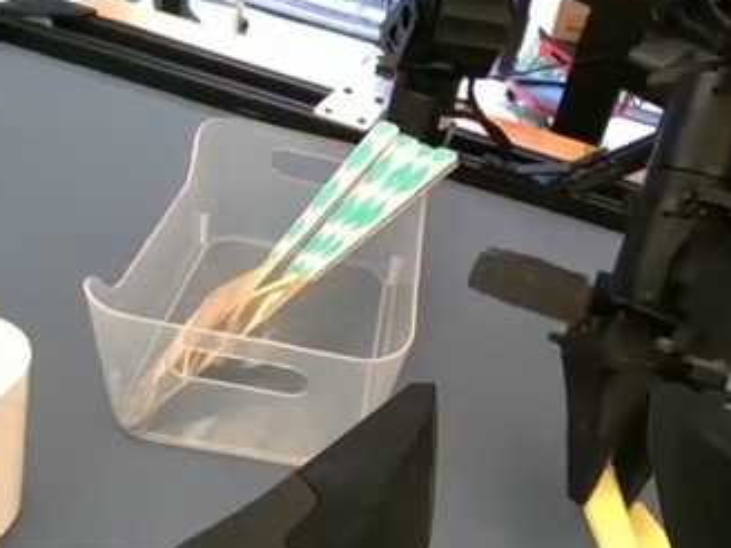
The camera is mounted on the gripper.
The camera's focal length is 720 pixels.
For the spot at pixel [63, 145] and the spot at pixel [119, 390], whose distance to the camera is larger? spot at pixel [63, 145]
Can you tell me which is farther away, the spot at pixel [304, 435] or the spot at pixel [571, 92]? spot at pixel [571, 92]
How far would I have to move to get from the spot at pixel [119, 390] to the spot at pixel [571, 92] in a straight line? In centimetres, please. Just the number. 78.4
